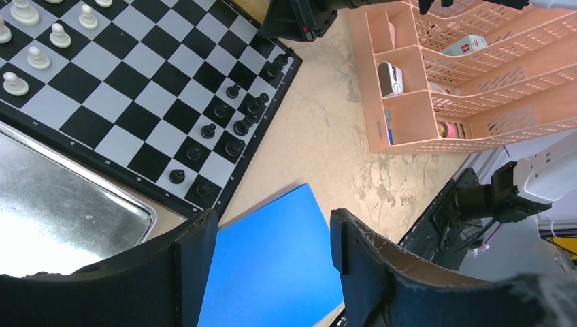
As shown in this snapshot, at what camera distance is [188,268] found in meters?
0.10

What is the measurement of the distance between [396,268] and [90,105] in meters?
0.32

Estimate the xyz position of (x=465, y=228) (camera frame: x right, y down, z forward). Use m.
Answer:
(0.338, 0.122, 0.569)

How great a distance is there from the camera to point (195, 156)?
12.67 inches

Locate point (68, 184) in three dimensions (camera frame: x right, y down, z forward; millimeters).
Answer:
(-209, 17, 269)

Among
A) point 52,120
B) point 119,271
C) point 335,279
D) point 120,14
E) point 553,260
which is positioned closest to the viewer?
point 119,271

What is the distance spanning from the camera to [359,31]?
519mm

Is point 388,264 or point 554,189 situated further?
point 554,189

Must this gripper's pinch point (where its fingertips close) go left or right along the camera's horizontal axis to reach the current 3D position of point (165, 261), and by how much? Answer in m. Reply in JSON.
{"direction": "left", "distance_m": 0.029}

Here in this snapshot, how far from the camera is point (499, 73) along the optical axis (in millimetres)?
604

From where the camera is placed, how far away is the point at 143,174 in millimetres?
294

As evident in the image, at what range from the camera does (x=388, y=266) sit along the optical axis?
7.7 centimetres

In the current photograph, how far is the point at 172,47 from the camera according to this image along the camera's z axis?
0.34 metres

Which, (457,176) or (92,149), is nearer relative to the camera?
(92,149)

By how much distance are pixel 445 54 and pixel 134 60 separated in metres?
0.50

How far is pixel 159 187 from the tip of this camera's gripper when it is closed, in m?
0.20

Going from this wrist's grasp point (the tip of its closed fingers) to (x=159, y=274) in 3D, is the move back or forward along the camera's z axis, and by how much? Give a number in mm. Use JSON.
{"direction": "back", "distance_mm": 67}

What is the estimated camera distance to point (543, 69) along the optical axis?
543 millimetres

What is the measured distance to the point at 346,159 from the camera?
0.47 meters

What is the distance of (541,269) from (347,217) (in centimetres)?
86.3

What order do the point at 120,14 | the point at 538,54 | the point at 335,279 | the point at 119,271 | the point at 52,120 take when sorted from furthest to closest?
the point at 538,54
the point at 335,279
the point at 120,14
the point at 52,120
the point at 119,271

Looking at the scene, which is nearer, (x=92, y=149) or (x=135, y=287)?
(x=135, y=287)

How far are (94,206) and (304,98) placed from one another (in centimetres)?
30.3

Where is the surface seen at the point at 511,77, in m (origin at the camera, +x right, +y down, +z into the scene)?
(0.444, -0.180, 0.587)

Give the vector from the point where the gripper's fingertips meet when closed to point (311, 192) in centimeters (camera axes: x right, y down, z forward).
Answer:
(3.2, 1.0, 24.3)

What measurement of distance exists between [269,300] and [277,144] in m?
0.20

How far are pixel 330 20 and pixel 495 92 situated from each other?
15.48 inches
